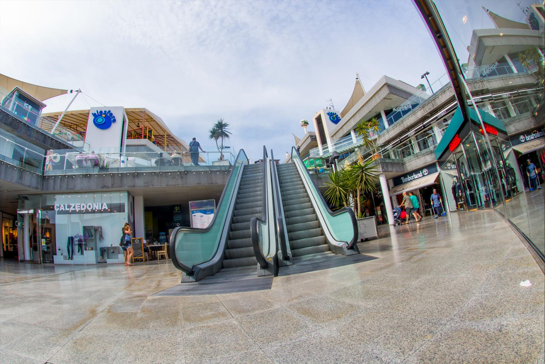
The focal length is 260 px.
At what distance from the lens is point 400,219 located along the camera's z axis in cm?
1434

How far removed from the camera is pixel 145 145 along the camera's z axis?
31469 millimetres

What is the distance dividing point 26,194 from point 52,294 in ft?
39.4

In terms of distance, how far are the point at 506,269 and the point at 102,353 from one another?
3197 millimetres

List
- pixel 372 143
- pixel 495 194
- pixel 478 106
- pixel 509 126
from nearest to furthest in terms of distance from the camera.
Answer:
pixel 509 126 < pixel 478 106 < pixel 495 194 < pixel 372 143

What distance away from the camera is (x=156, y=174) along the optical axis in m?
13.1

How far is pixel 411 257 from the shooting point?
3.82 metres

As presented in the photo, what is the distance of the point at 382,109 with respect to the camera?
23781 mm

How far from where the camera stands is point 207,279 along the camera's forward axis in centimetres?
479

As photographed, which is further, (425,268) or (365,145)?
(365,145)

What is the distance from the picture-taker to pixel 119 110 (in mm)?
20875

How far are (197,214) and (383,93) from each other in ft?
59.2

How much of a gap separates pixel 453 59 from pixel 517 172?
2895mm

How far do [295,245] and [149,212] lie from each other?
16.6 meters

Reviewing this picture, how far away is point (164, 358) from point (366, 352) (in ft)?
4.05

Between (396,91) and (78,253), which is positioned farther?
(396,91)

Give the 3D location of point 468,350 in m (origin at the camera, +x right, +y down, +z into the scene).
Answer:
(0.93, 0.80, 1.25)

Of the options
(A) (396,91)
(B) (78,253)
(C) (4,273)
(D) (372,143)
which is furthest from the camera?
(A) (396,91)

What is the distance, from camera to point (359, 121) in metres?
25.1

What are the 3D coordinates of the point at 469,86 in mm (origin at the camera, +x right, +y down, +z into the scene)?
(3026, -1467, 4043)

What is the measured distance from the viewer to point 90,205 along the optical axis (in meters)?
12.5

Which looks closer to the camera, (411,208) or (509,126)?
(509,126)

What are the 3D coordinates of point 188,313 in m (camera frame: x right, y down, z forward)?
(-0.84, 1.31, 2.63)
